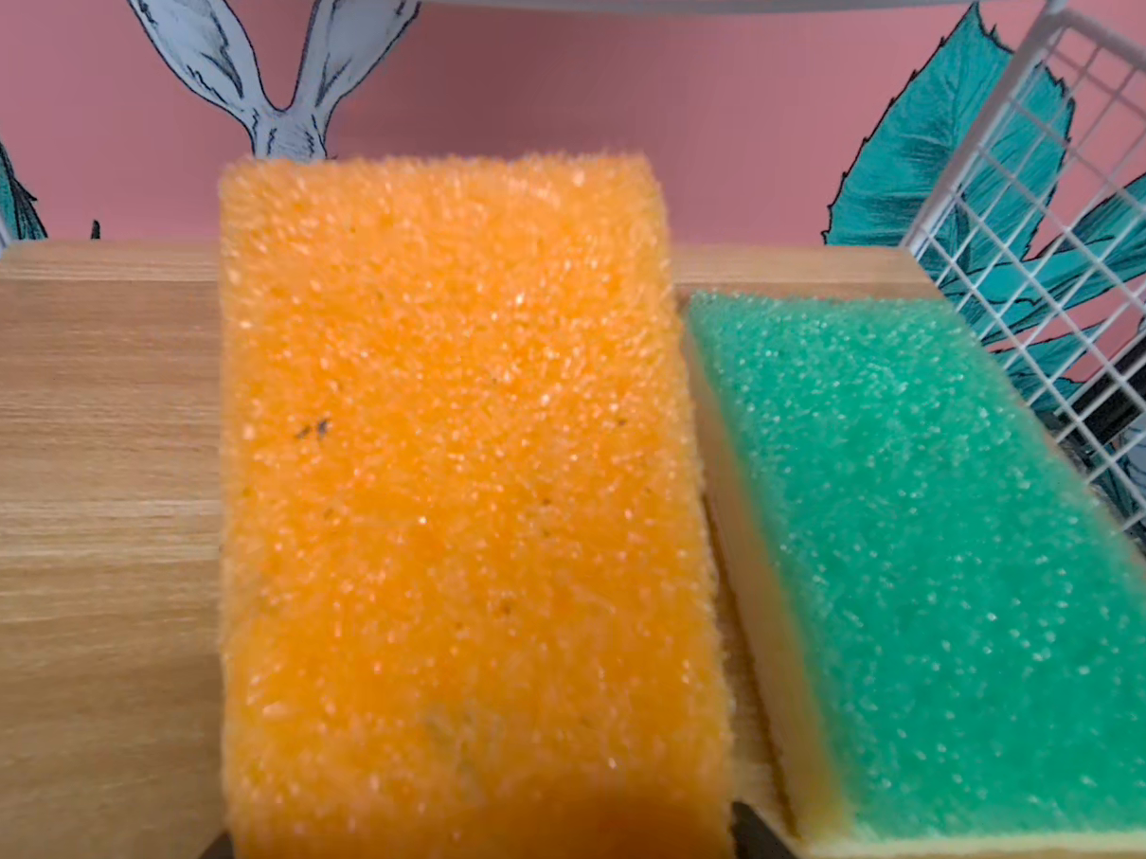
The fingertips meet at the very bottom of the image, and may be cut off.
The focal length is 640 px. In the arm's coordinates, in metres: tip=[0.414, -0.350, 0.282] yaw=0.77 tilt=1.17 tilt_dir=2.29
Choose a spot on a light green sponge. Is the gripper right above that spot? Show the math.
Light green sponge: pixel (976, 594)
Going straight down, the gripper lands at: (484, 853)
Offset right in the picture ≈ 0.084 m
Offset up in the picture ≈ 0.035 m
Picture right, in the arm's axes = (cos(yaw), sin(yaw)) = (cos(0.77), sin(0.77)) = (0.718, 0.696)
Picture up, in the arm's axes = (-sin(yaw), cos(yaw)) = (-0.696, 0.718)
Move = offset right * picture right + offset up * picture up = 0.084 * (0.718, 0.696) + 0.035 * (-0.696, 0.718) = (0.036, 0.084) m
Target = tip + move = (0.414, -0.350) + (0.036, 0.084) = (0.450, -0.266) m
Distance to move = sqrt(0.036^2 + 0.084^2) = 0.091 m
Lined up (within 0.02 m)? 0.091 >= 0.02, so no
